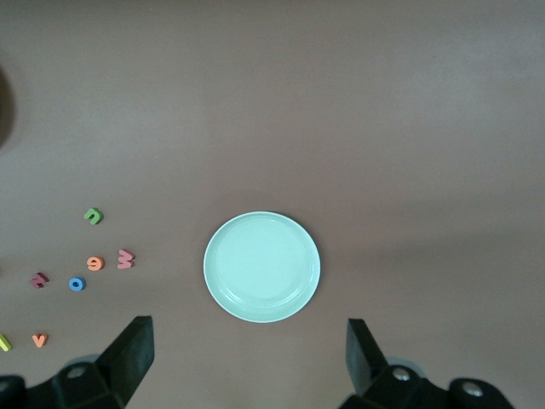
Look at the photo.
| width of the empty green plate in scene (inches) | 8 |
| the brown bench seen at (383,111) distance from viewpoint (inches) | 21 |
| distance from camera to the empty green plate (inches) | 23 |
